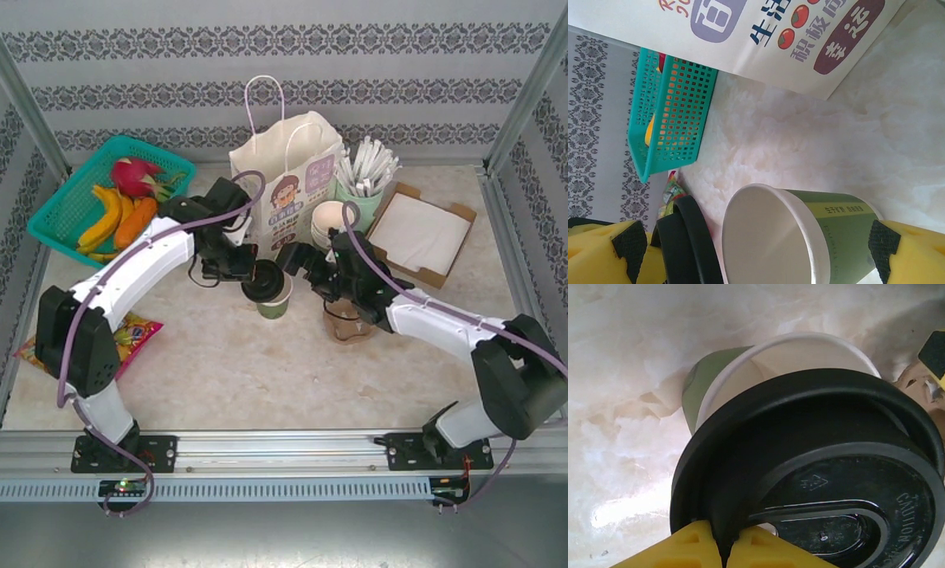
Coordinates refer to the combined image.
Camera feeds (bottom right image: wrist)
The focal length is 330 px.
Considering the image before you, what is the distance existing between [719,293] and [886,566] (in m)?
0.183

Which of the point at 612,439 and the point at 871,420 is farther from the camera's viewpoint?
the point at 612,439

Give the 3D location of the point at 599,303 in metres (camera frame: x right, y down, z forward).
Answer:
(-0.096, -0.075, 0.188)

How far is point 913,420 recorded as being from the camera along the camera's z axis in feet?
0.316

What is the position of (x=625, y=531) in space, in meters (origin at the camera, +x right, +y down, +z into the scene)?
(-0.097, 0.078, 0.232)

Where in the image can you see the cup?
(703, 383)

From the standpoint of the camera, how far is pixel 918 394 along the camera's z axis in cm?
30.0

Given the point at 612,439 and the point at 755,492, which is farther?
the point at 612,439

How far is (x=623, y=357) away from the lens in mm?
201

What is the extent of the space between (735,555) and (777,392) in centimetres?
3.9

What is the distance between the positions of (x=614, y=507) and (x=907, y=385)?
248 mm

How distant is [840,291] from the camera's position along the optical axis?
25.0 cm

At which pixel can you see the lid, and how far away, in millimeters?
(819, 470), 84 millimeters

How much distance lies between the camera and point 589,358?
19.4 centimetres

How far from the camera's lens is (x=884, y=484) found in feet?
0.302

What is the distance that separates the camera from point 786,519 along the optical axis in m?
0.087

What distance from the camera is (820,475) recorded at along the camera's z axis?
8.5 cm

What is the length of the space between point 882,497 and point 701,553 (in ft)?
0.174
